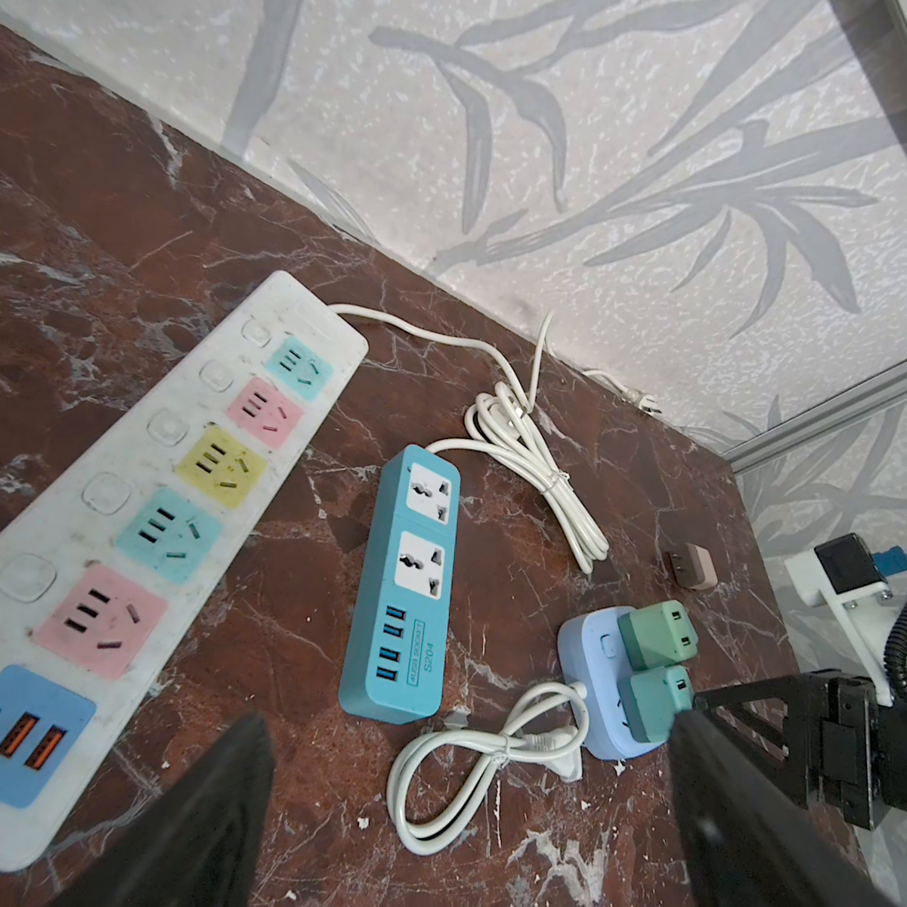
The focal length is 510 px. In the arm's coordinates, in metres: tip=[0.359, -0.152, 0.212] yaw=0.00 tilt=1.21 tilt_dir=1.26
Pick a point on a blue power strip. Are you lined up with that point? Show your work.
Blue power strip: at (390, 688)
Spot straight below the gripper: (173, 809)
Error right in the picture ≈ 0.084 m
Error up in the picture ≈ 0.052 m
Picture right, in the arm's axes = (cos(yaw), sin(yaw)) = (cos(0.00), sin(0.00)) = (1.000, 0.000)
Picture up, in the arm's axes = (-sin(yaw), cos(yaw)) = (0.000, 1.000)
Move = error right * picture right + error up * picture up = 0.084 * (1.000, 0.000) + 0.052 * (0.000, 1.000) = (0.084, 0.052) m
New position = tip + move = (0.359, -0.152) + (0.084, 0.052) = (0.443, -0.100) m
Length of the move = sqrt(0.084^2 + 0.052^2) = 0.099 m
Lined up (within 0.02 m)? 0.099 >= 0.02, so no
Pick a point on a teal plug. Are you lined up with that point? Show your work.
Teal plug: at (657, 694)
Spot straight below the gripper: (173, 809)
Error right in the picture ≈ 0.278 m
Error up in the picture ≈ 0.068 m
Picture right, in the arm's axes = (cos(yaw), sin(yaw)) = (cos(0.00), sin(0.00)) = (1.000, 0.000)
Picture up, in the arm's axes = (-sin(yaw), cos(yaw)) = (0.000, 1.000)
Move = error right * picture right + error up * picture up = 0.278 * (1.000, 0.000) + 0.068 * (0.000, 1.000) = (0.278, 0.068) m
New position = tip + move = (0.359, -0.152) + (0.278, 0.068) = (0.637, -0.084) m
Length of the move = sqrt(0.278^2 + 0.068^2) = 0.286 m
Lined up (within 0.02 m)? 0.286 >= 0.02, so no
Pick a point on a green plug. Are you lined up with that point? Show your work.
Green plug: at (657, 631)
Spot straight below the gripper: (173, 809)
Error right in the picture ≈ 0.284 m
Error up in the picture ≈ 0.109 m
Picture right, in the arm's axes = (cos(yaw), sin(yaw)) = (cos(0.00), sin(0.00)) = (1.000, 0.000)
Picture up, in the arm's axes = (-sin(yaw), cos(yaw)) = (0.000, 1.000)
Move = error right * picture right + error up * picture up = 0.284 * (1.000, 0.000) + 0.109 * (0.000, 1.000) = (0.284, 0.109) m
New position = tip + move = (0.359, -0.152) + (0.284, 0.109) = (0.643, -0.043) m
Length of the move = sqrt(0.284^2 + 0.109^2) = 0.304 m
Lined up (within 0.02 m)? 0.304 >= 0.02, so no
